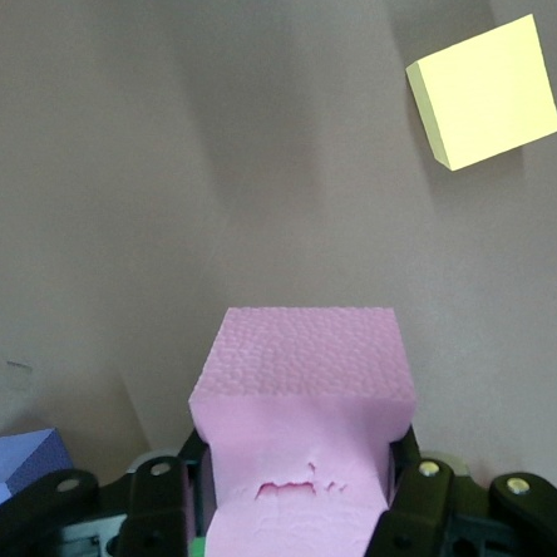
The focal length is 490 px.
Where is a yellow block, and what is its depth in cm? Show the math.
Location: (482, 89)
Edges: (466, 40), (507, 149)
Size in the image = √((507 − 466)² + (149 − 40)²) = 116 px
Actual size ≈ 5.9 cm
Distance = focal length × actual size ÷ size in the image = 490 × 5.9 ÷ 116 = 24.9 cm
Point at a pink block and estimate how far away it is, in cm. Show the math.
Location: (301, 400)
Edges: (198, 432), (404, 432)
Size in the image = 404 − 198 = 206 px
Actual size ≈ 5.9 cm
Distance = focal length × actual size ÷ size in the image = 490 × 5.9 ÷ 206 = 14.0 cm
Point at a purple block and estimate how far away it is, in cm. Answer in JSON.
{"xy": [11, 462], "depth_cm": 36.0}
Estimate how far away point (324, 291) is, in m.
0.352
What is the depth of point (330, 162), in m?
0.324
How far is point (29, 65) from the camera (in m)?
0.312
